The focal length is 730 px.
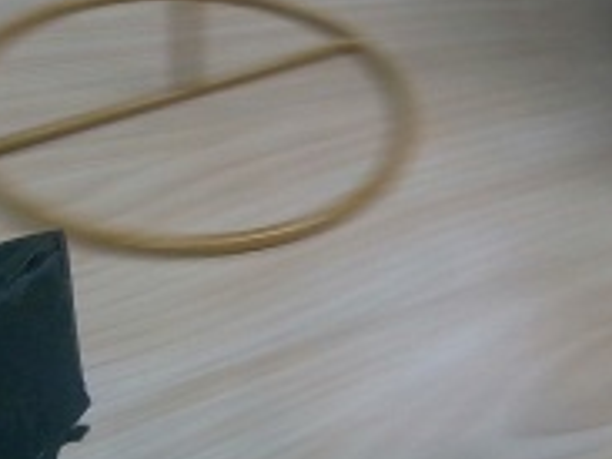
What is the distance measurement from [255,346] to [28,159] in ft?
0.33

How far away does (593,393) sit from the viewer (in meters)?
0.18

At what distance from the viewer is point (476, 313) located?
200 mm

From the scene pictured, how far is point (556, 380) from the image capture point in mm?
185

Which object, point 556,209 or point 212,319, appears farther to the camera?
point 556,209

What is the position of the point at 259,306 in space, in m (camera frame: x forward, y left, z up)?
(0.195, 0.012, -0.021)

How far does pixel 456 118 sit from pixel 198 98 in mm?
95

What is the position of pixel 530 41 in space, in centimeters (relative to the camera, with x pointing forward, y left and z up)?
(32.2, -10.1, 8.4)

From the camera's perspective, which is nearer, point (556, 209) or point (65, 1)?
point (556, 209)

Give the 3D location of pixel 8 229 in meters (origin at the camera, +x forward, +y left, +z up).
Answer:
(0.210, 0.084, 0.000)

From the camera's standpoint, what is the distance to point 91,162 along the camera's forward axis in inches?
9.22

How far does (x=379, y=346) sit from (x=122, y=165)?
0.10m

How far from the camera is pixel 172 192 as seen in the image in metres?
0.23

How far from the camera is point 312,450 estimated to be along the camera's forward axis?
6.50 inches

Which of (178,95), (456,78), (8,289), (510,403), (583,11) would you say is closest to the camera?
(8,289)

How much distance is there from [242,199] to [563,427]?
11.4cm

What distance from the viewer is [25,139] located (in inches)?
9.30

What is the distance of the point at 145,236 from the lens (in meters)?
0.21

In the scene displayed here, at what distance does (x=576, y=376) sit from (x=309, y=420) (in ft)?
0.24

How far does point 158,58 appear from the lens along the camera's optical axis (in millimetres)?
284

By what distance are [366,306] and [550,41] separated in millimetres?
189

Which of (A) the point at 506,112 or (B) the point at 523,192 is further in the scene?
(A) the point at 506,112

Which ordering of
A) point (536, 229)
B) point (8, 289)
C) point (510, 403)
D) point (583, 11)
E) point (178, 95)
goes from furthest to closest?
point (583, 11), point (178, 95), point (536, 229), point (510, 403), point (8, 289)
